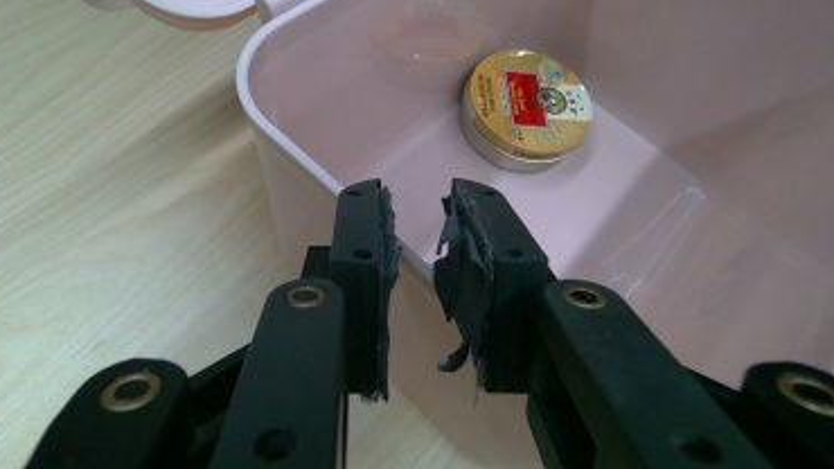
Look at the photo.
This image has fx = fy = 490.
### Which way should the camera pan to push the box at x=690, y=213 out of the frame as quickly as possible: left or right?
Left.

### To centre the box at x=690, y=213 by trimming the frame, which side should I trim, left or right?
Left.

